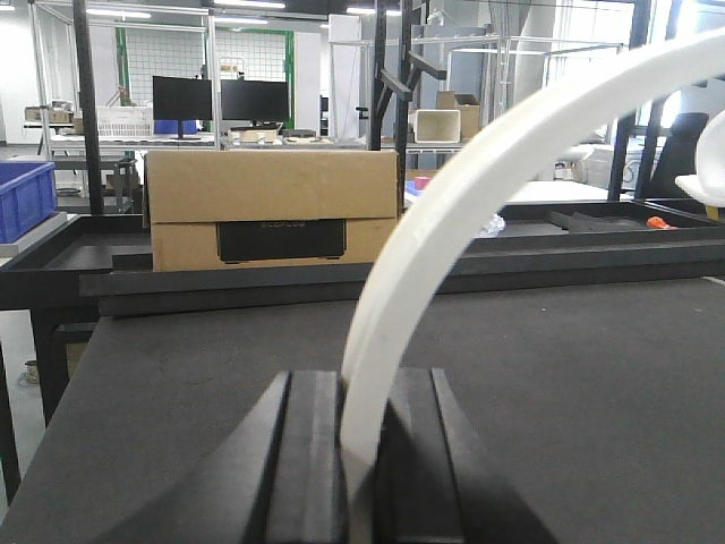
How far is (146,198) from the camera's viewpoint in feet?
3.30

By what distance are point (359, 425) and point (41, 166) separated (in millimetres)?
1804

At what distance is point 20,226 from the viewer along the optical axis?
1537 millimetres

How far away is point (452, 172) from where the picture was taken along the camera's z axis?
8.9cm

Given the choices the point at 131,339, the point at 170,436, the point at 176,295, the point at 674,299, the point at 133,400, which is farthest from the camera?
the point at 674,299

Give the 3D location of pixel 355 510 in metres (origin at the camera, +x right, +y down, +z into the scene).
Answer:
(0.001, 0.039, 0.084)

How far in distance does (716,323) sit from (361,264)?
655 millimetres

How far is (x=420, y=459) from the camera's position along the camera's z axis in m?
0.08

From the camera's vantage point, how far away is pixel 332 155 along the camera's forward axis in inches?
40.59

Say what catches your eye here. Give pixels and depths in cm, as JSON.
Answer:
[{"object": "white curved strip", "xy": [454, 215], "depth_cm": 8.1}, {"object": "blue bin", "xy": [25, 194], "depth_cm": 156.9}]

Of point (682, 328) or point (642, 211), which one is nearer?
point (682, 328)

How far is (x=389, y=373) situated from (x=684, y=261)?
138.2 centimetres

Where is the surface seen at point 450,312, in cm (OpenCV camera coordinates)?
(18.9, 12.1, 104.1)

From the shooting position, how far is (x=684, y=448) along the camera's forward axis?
0.66m

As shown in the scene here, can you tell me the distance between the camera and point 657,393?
77.8 cm

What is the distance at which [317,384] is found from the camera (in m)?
0.10

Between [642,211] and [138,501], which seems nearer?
[138,501]

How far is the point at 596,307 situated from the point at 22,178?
1476mm
